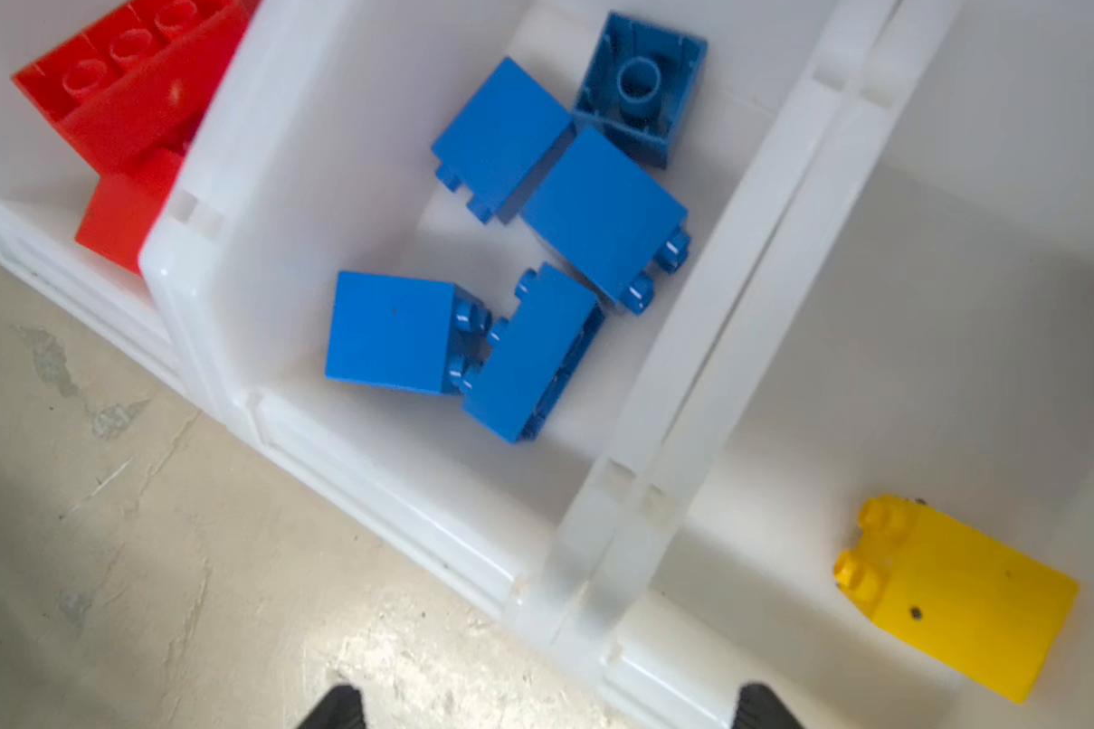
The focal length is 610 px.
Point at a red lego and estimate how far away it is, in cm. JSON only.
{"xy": [128, 81], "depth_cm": 17.6}
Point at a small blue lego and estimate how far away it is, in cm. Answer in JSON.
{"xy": [405, 326], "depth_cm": 18.4}
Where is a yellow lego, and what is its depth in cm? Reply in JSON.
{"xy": [942, 586], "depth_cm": 15.4}
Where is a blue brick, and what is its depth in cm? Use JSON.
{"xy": [610, 221], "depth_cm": 17.5}
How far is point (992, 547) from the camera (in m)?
0.15
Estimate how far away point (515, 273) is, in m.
0.21
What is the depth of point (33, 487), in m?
0.25
